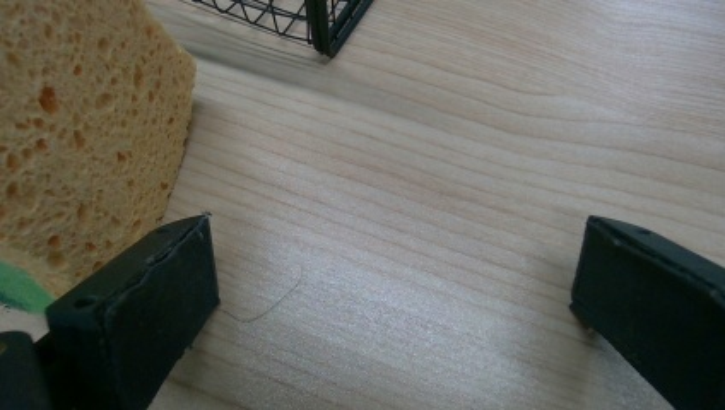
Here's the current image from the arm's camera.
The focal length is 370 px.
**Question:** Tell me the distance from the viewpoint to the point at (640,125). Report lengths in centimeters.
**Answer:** Its depth is about 12.0 centimeters.

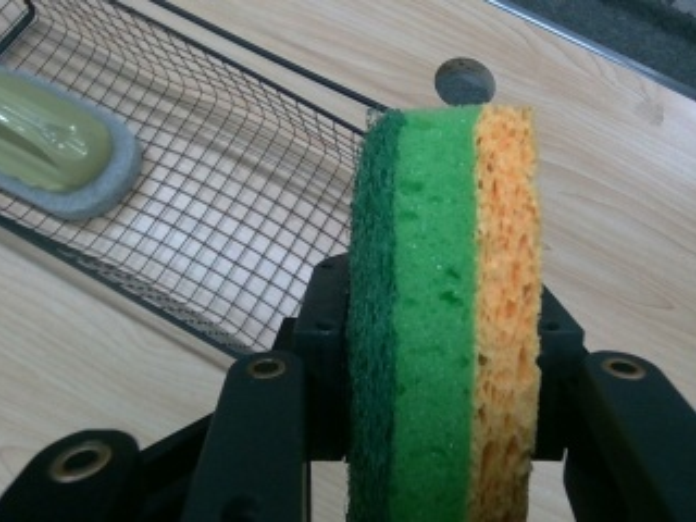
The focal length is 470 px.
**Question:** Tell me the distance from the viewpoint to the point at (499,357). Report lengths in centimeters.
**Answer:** Its depth is about 6.3 centimeters.

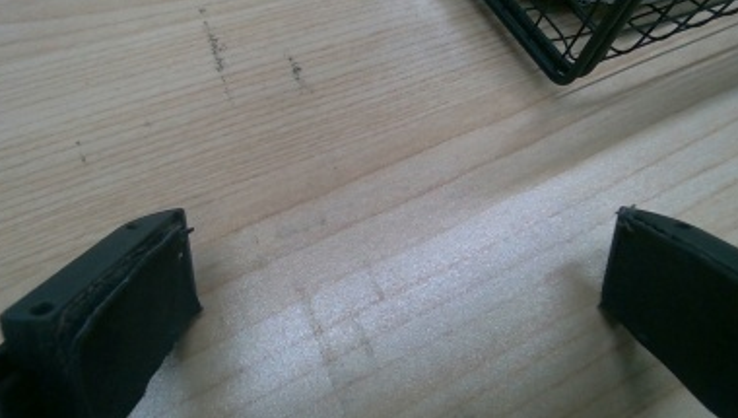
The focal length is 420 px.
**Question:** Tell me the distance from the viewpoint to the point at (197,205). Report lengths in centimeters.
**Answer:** Its depth is about 10.8 centimeters.

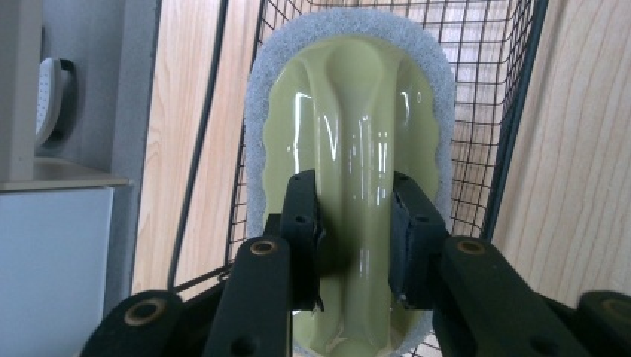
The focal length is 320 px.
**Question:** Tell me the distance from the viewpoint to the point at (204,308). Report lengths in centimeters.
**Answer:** Its depth is about 6.7 centimeters.

